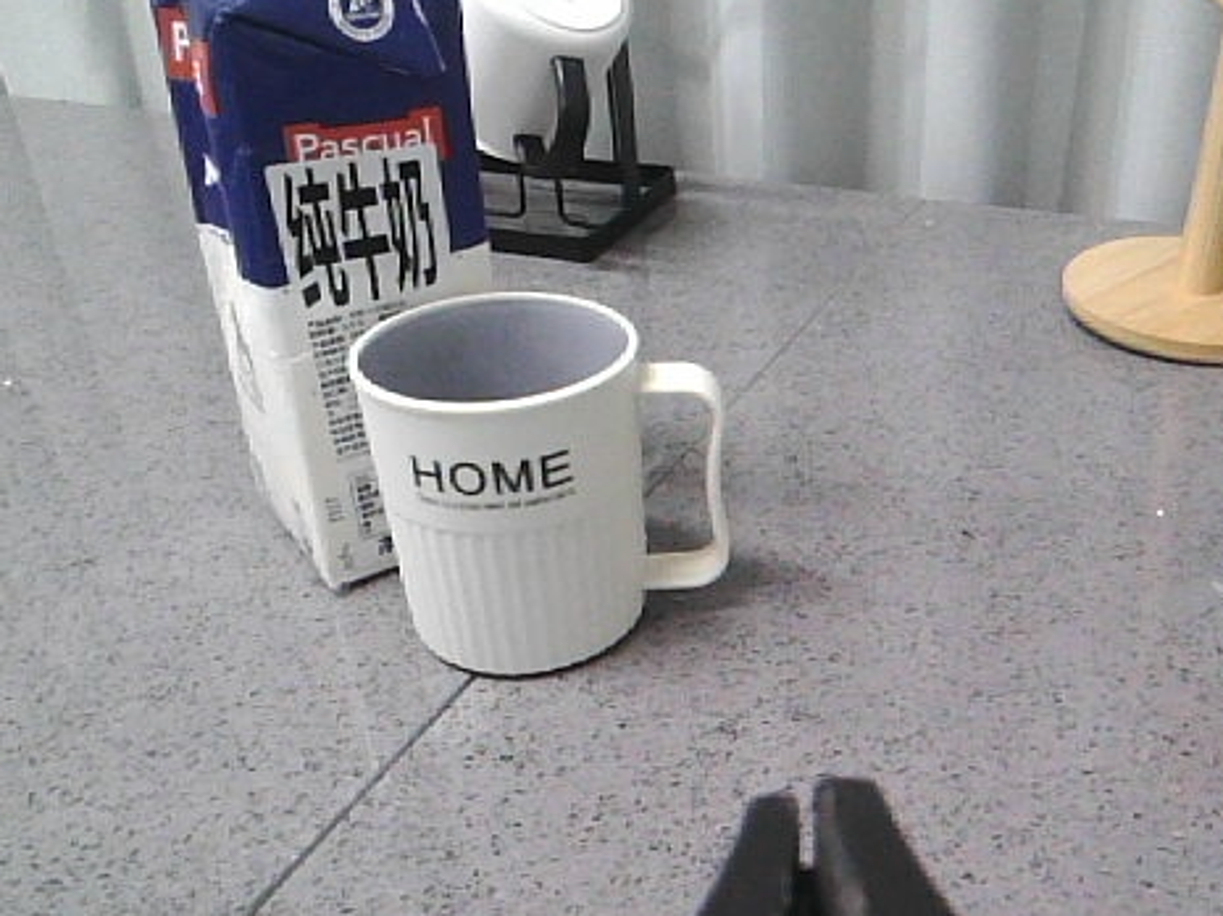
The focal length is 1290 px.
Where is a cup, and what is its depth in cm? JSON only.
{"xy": [487, 356], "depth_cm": 41.5}
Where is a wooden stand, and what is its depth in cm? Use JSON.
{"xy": [1200, 296], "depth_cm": 62.1}
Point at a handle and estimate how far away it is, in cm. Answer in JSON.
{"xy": [674, 572], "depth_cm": 42.2}
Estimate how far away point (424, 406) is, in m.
0.347
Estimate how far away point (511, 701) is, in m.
0.391
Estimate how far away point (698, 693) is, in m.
0.394
